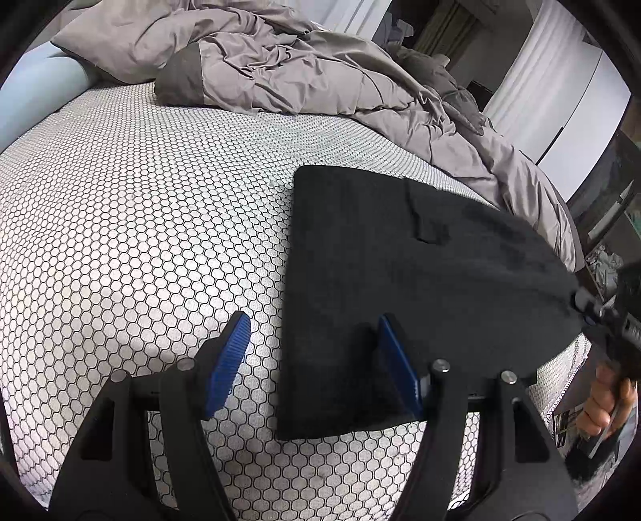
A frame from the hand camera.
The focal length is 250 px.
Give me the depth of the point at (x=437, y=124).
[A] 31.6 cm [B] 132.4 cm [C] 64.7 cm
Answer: C
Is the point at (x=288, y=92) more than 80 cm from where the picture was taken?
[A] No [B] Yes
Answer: A
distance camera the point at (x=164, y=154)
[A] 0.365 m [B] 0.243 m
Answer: B
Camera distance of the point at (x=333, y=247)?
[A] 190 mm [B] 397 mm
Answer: A
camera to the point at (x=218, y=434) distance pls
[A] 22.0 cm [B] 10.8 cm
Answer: B
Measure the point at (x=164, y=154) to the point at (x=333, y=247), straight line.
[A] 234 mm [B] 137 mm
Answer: A
